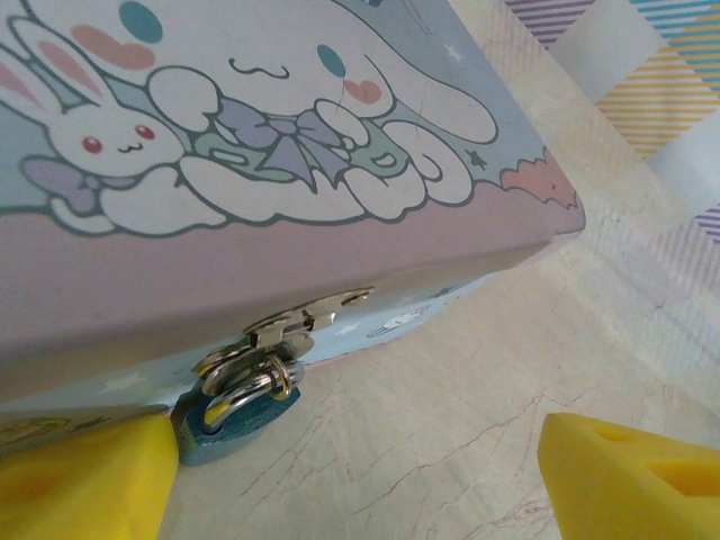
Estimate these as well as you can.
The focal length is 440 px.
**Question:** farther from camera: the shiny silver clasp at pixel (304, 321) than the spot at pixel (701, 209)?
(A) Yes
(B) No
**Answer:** B

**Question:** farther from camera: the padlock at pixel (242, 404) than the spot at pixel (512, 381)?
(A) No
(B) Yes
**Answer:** A

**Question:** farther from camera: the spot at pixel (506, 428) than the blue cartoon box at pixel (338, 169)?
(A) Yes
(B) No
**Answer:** A

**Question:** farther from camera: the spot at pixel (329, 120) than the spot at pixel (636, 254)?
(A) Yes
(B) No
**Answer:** B

